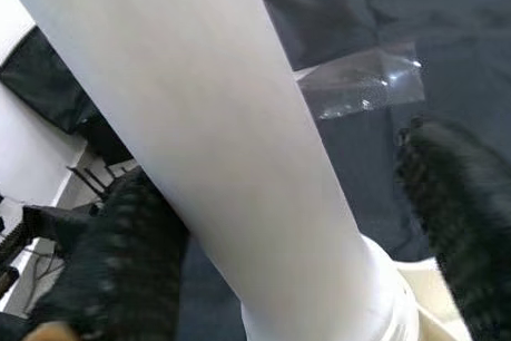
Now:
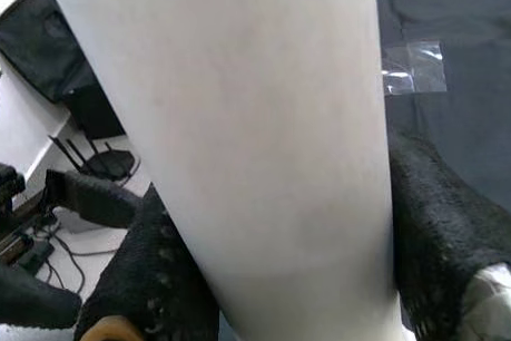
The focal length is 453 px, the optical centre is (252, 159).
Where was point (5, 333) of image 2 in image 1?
out of view
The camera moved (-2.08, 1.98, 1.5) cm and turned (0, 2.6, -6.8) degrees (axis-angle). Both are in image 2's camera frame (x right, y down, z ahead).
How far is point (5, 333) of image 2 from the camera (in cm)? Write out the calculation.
Same point in image 1: out of view, so can't triangulate
Estimated depth ≈ 22.6 cm
